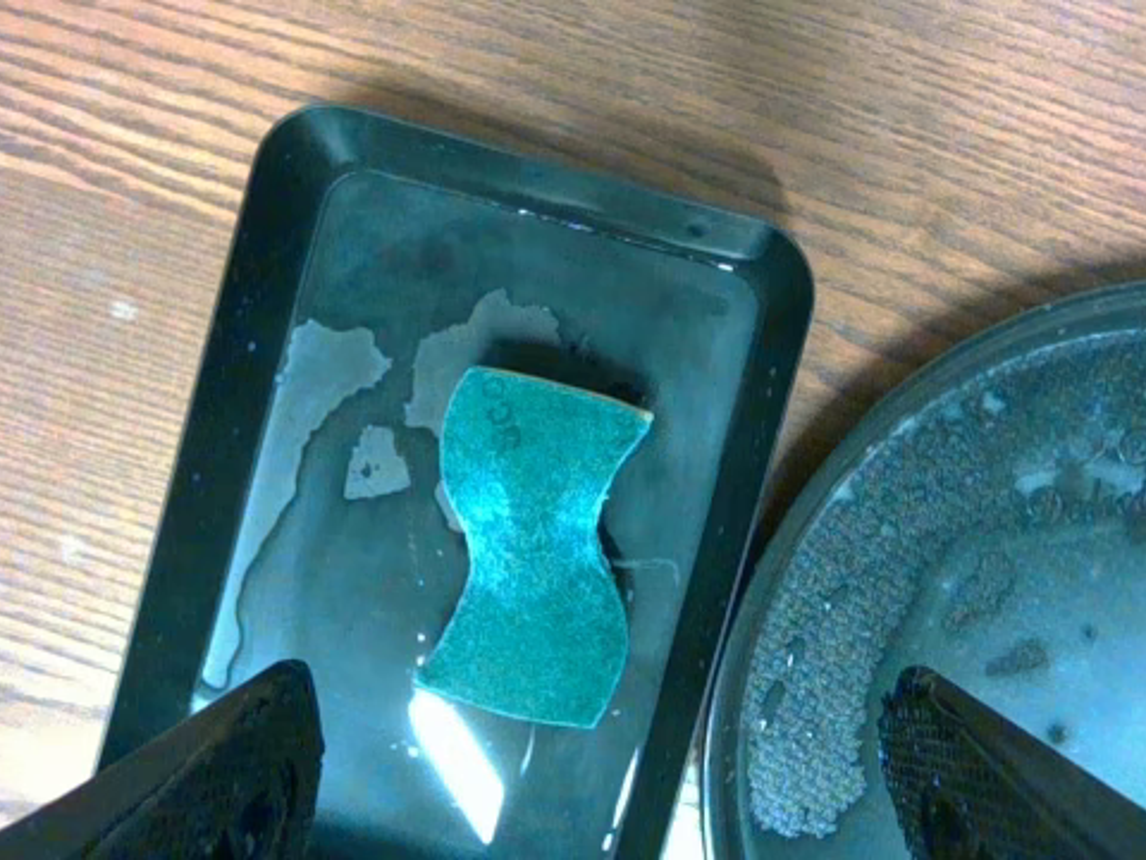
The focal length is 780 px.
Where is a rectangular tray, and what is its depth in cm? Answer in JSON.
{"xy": [440, 254], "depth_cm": 29.0}
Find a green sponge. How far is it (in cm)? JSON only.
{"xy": [531, 653], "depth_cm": 26.6}
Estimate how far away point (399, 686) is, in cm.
29.0
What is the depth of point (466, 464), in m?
0.262
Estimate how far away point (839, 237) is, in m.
0.296
